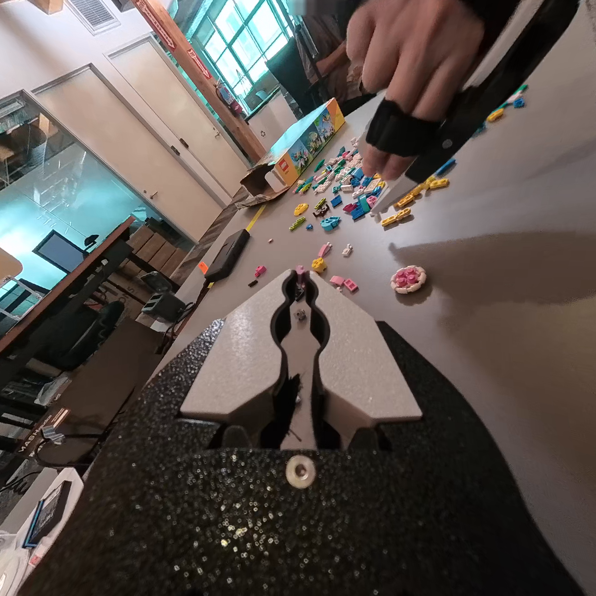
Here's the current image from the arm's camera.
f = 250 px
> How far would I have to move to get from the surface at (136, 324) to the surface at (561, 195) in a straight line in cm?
62
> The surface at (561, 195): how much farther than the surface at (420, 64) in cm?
4
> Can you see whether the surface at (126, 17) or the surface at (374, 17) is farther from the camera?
surface at (126, 17)
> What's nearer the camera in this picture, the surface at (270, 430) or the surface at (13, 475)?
surface at (270, 430)
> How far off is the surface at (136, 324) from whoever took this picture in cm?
50
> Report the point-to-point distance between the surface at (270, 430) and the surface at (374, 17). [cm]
28
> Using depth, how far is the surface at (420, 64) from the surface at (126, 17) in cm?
585
